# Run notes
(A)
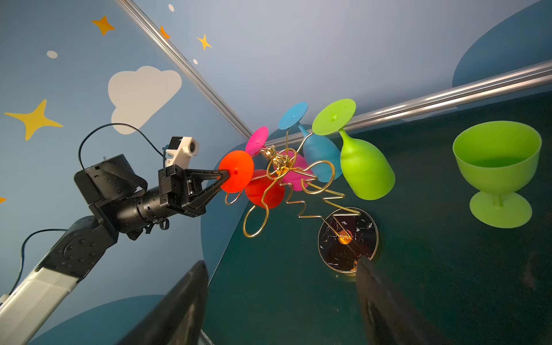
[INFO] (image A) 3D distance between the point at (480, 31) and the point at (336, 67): 305 millimetres
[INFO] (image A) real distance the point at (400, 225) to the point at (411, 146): 222 millimetres
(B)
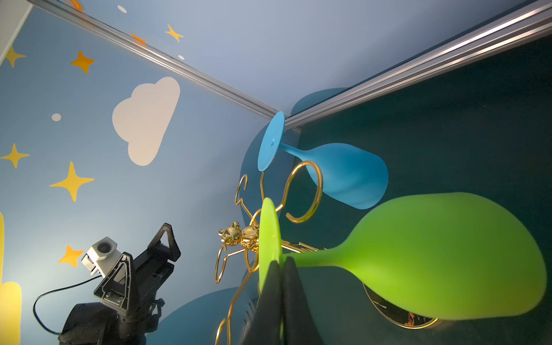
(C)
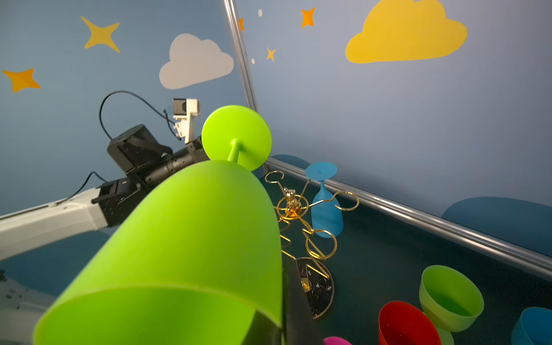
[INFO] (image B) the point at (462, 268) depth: 103 millimetres
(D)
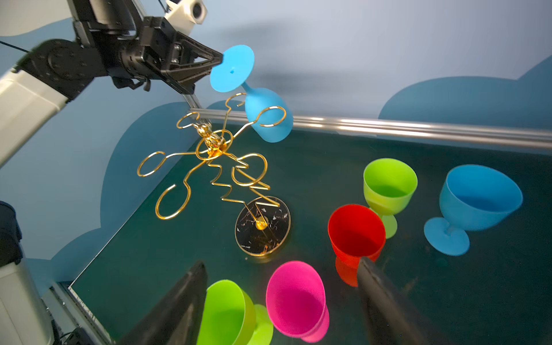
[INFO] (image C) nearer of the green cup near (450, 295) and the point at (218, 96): The green cup near (450, 295)
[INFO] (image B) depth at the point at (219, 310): 764 millimetres
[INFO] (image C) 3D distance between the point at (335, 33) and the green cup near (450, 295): 639 millimetres
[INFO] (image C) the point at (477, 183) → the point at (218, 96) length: 902 millimetres
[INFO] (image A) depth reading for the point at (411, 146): 540 millimetres
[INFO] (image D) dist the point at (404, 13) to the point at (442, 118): 284 millimetres
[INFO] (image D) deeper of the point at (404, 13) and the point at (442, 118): The point at (442, 118)
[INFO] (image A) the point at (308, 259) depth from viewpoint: 527 millimetres
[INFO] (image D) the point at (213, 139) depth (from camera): 317 millimetres
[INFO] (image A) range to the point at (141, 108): 705 millimetres
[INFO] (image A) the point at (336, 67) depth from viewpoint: 579 millimetres
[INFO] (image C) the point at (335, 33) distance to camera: 557 millimetres
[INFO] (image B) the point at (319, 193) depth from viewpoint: 150 millimetres
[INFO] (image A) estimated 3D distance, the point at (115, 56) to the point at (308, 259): 882 millimetres
